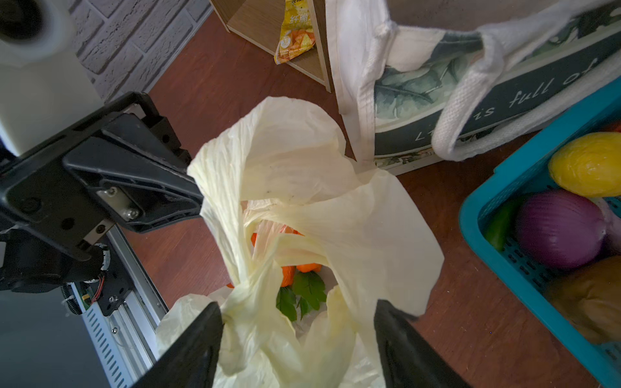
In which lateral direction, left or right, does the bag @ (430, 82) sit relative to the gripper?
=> right
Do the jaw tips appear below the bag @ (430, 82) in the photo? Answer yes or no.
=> yes
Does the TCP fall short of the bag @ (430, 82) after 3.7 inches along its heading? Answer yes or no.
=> yes
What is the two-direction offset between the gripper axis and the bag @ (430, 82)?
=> 4.3 inches right, 3.1 inches up
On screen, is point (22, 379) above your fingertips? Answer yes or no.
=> no
